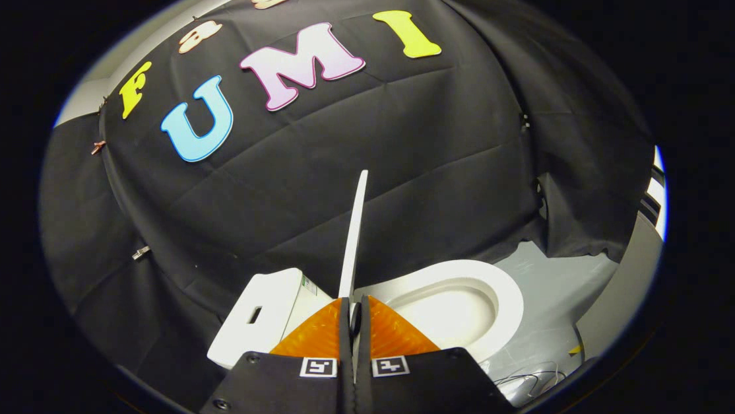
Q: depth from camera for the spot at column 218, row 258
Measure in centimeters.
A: ~18.5 centimeters
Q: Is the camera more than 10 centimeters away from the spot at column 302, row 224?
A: Yes
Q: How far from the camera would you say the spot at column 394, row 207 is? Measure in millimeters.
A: ~194 millimeters
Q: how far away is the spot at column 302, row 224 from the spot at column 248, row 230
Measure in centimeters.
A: ~5.4 centimeters
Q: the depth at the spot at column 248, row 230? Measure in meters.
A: ~0.176 meters
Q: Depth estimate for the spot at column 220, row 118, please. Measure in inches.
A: ~5.2 inches
